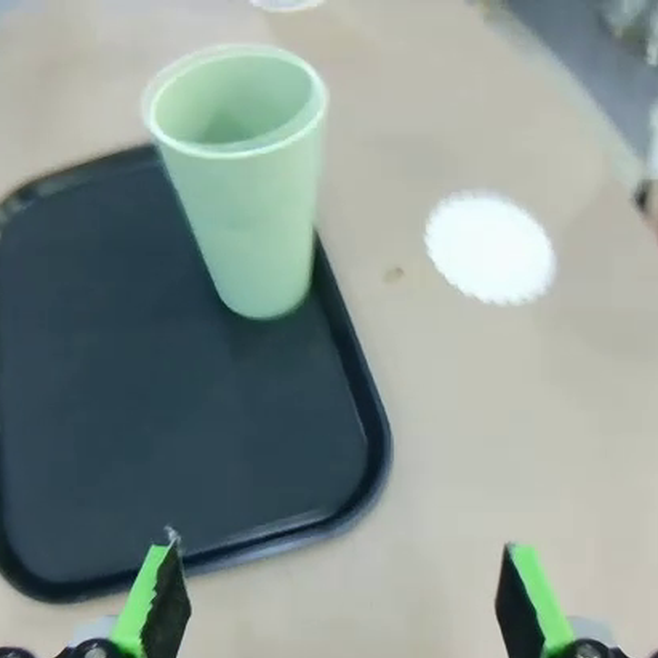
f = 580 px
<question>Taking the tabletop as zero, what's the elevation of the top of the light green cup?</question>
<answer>Its top is 16.1 centimeters up.</answer>
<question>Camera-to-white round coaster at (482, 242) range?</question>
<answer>Around 41.9 centimeters.</answer>
